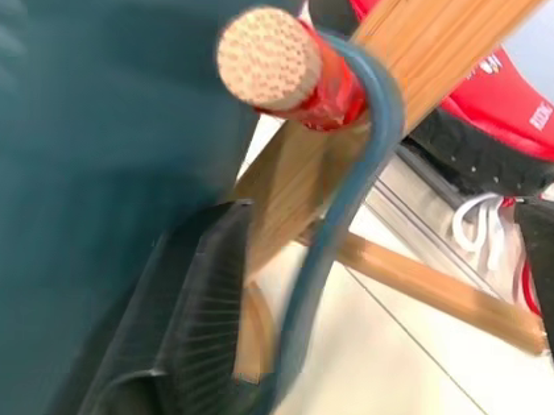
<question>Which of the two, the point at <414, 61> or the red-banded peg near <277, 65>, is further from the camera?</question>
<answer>The point at <414, 61> sits farther back.</answer>
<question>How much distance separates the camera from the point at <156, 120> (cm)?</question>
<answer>I'd estimate 8.0cm.</answer>
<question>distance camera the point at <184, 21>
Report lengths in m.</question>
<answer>The point at <184, 21> sits about 0.074m away.</answer>
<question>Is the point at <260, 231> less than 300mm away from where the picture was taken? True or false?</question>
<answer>true</answer>
